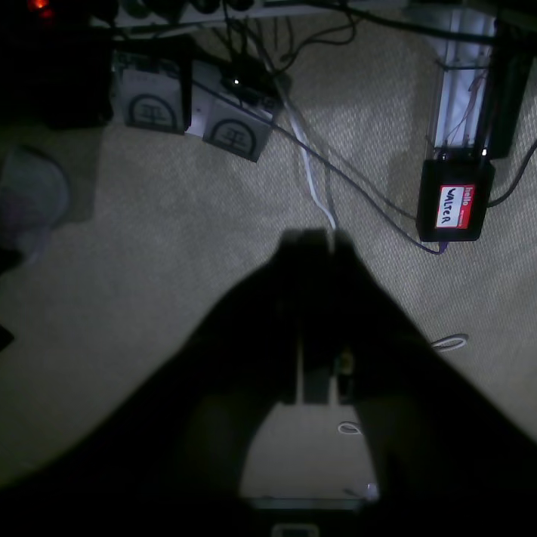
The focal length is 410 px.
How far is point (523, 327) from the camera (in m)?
0.898
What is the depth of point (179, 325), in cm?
93.4
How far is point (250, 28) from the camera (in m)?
0.574
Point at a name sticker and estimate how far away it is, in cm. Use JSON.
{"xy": [455, 199], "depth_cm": 63.8}
